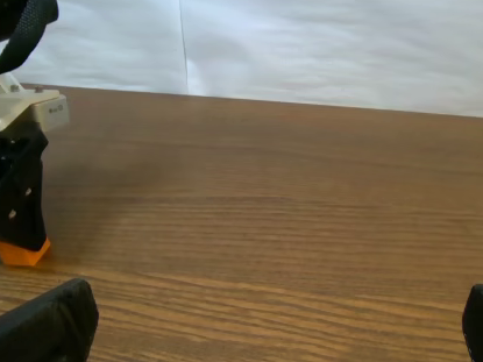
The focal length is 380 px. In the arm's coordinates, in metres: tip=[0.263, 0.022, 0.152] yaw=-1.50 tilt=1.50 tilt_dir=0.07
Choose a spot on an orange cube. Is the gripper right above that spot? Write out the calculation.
Orange cube: pixel (22, 252)
Spot straight below the gripper: below the image
Error right in the image ≈ -0.207 m
Error up in the image ≈ 0.158 m
Image right, in the arm's axes = (cos(yaw), sin(yaw)) = (cos(-1.50), sin(-1.50)) = (0.071, -0.997)
Image up, in the arm's axes = (-sin(yaw), cos(yaw)) = (0.997, 0.071)
Move = error right × image right + error up × image up = -0.207 × (0.071, -0.997) + 0.158 × (0.997, 0.071) = (0.143, 0.218) m
New position = tip + move = (0.263, 0.022) + (0.143, 0.218) = (0.406, 0.240) m
Distance to move = √(0.143² + 0.218²) = 0.261 m
Lined up (within 0.02 m)? 0.261 ≥ 0.02, so no
